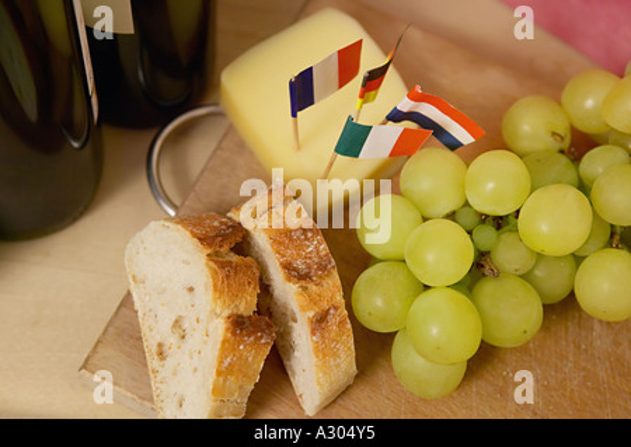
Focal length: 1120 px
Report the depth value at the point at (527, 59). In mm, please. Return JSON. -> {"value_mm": 424}
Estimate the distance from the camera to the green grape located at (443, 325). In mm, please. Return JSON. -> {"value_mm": 328}
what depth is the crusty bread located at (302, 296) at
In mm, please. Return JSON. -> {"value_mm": 336}
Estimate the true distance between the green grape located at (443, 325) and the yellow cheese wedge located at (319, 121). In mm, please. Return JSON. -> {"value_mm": 88}
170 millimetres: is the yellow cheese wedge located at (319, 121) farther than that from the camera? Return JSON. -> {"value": true}
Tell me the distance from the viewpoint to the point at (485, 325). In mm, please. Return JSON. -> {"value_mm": 344}
